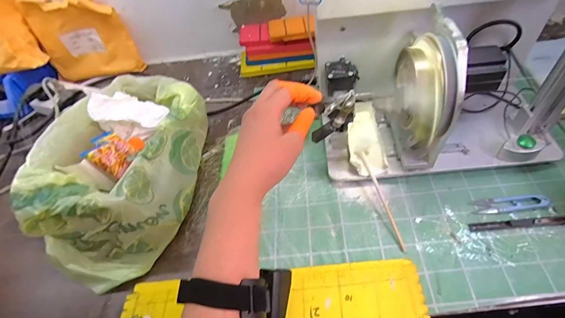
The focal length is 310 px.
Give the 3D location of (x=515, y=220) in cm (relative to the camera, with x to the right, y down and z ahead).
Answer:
(31.7, 8.4, 38.4)

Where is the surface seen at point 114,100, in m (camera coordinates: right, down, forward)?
(-0.242, -0.085, 0.479)

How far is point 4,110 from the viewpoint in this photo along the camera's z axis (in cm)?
65.3

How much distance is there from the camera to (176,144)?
49.2 cm

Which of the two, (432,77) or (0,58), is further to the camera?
(0,58)

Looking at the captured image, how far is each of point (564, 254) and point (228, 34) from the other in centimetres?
72.5

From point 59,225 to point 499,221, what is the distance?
56.8 centimetres

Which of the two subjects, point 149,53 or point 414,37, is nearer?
point 414,37

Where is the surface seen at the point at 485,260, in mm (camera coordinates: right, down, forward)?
(260, 129, 364)

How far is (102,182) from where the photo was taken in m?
0.45

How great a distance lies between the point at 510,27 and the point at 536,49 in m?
0.23

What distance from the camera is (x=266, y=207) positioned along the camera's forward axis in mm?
460

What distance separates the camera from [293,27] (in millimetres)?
624

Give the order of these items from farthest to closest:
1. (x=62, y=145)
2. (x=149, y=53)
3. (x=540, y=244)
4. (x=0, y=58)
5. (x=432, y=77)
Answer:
(x=149, y=53)
(x=0, y=58)
(x=62, y=145)
(x=540, y=244)
(x=432, y=77)

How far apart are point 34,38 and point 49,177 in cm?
42.5

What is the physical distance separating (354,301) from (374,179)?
6.92 inches

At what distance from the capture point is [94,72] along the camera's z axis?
733 mm

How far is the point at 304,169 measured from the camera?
49.7 cm

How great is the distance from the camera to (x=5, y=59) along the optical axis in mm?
628

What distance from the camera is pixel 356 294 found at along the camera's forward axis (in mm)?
343

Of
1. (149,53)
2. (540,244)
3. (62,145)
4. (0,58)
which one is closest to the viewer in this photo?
(540,244)

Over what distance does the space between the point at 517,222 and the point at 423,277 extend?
15.4 centimetres

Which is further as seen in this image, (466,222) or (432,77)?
(466,222)
